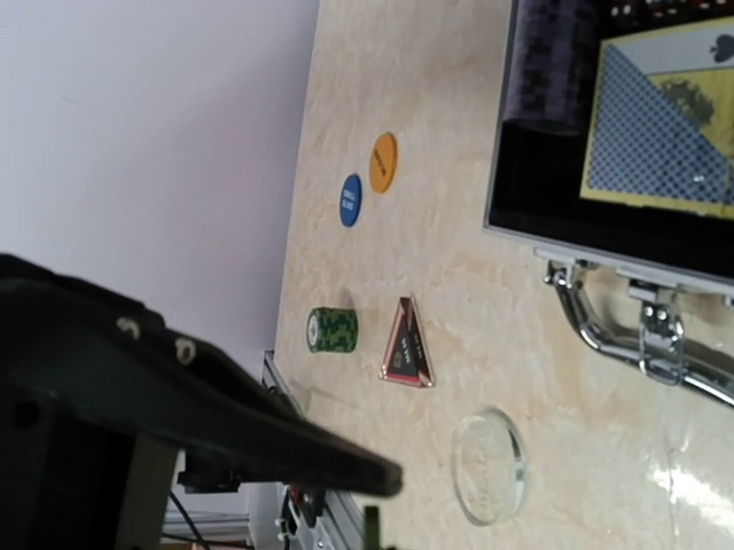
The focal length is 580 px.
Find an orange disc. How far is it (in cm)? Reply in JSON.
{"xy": [383, 160], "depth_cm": 47.2}
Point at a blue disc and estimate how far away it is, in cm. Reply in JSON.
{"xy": [350, 199], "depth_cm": 53.9}
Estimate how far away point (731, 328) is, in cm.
18.0
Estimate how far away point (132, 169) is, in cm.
69.9
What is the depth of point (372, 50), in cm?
52.1
